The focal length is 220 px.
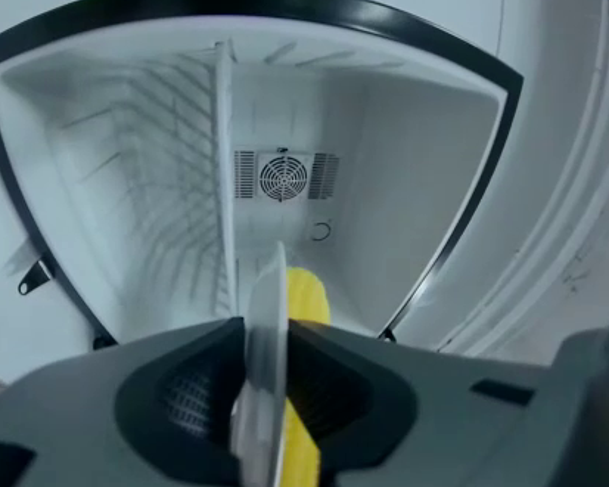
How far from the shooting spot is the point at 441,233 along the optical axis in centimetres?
24.2

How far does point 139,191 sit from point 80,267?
0.177 meters

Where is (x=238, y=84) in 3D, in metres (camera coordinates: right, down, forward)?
(-0.089, -0.225, 0.257)

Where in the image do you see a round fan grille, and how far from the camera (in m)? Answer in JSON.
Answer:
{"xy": [285, 177], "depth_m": 0.362}

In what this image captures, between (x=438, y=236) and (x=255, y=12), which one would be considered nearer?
(x=255, y=12)

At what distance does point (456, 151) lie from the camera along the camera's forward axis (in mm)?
203

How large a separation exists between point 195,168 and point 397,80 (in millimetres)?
331

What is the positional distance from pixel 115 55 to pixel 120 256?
0.893 ft

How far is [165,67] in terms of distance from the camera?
0.208m

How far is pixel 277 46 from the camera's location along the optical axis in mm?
113

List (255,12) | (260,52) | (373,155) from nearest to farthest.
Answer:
(255,12), (260,52), (373,155)

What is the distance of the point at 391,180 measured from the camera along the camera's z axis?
0.311 metres

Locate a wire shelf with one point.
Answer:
(165, 180)

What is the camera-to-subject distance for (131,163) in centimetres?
26.7

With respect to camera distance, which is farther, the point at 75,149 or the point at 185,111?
the point at 185,111

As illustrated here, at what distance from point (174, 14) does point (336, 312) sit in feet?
1.399

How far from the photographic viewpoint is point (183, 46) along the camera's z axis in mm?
98

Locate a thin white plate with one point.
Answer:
[263, 424]

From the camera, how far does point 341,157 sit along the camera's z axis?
1.219ft

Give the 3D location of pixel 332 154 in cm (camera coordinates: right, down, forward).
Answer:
(5.1, -15.2, 36.5)
